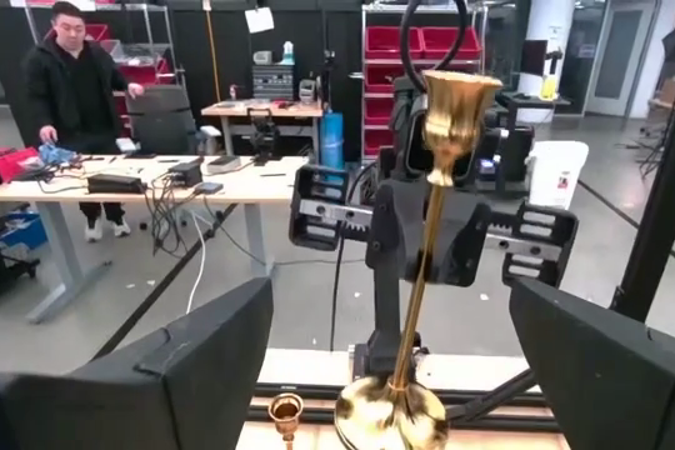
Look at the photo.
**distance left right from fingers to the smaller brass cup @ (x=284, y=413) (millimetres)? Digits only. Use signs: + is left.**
84

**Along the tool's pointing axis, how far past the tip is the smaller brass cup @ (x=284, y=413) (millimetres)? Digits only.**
216

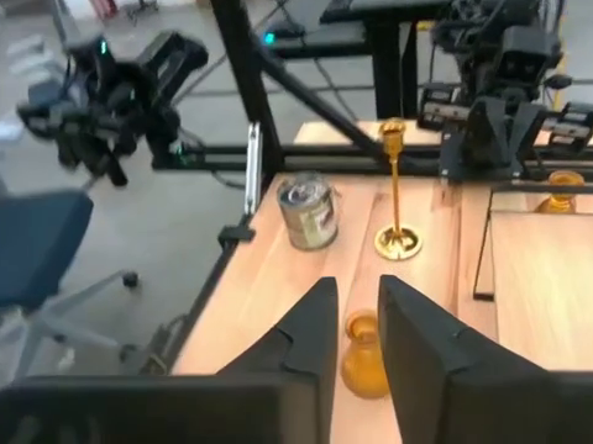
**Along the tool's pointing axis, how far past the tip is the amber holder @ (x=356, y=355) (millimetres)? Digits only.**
251

